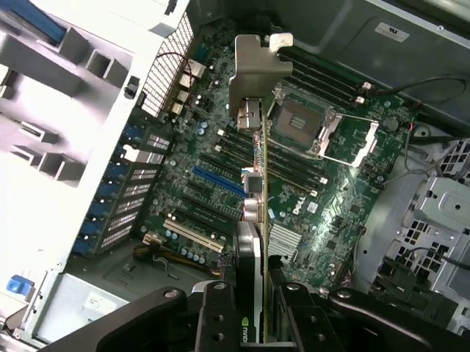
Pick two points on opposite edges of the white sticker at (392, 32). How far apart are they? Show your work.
Real span ≈ 3.0 cm
Edges: (378, 26), (406, 38)
Span in the image = √((406 - 378)² + (38 - 26)²) = 30 px
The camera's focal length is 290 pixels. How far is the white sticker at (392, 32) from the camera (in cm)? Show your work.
Depth = focal length · real span / span in the image = 290 · 3.0 / 30 = 29.0 cm
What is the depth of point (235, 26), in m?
0.39
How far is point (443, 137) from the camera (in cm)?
39.8
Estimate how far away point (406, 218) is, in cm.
40.6
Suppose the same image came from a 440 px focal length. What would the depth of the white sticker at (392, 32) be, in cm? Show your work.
Depth = focal length · real span / span in the image = 440 · 3.0 / 30 = 44.0 cm
